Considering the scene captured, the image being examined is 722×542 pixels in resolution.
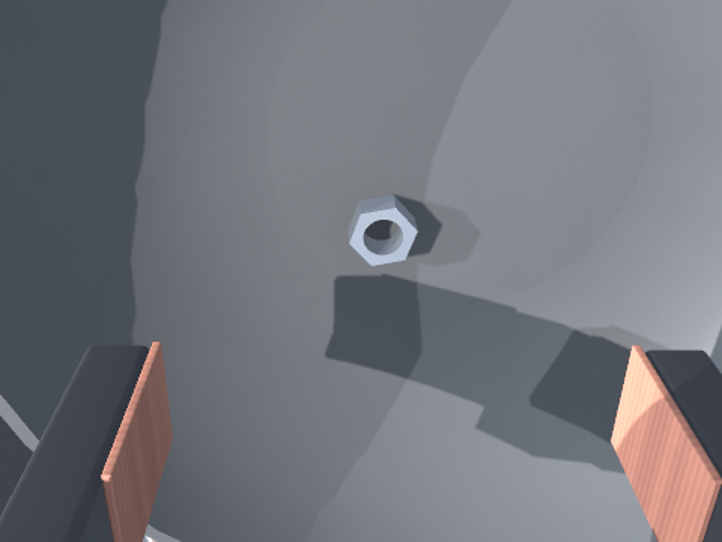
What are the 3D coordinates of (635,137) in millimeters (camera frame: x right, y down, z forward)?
(57, -28, 162)

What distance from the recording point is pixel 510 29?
0.149 meters

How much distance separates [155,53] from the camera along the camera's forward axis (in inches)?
5.62

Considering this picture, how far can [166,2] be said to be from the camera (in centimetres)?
13.8

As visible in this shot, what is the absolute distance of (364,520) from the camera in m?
0.182

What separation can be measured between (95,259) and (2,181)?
2.5 cm

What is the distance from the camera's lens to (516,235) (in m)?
0.173

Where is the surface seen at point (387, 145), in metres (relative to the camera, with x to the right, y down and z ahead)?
(0.005, -0.026, 0.160)

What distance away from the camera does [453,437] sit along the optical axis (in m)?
0.188

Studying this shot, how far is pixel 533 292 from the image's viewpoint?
180 mm

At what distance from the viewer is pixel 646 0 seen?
0.484 feet

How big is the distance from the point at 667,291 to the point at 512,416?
46 mm

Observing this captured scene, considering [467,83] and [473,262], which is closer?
[467,83]

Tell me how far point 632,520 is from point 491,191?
0.082 metres

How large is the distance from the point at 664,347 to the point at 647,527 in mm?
41
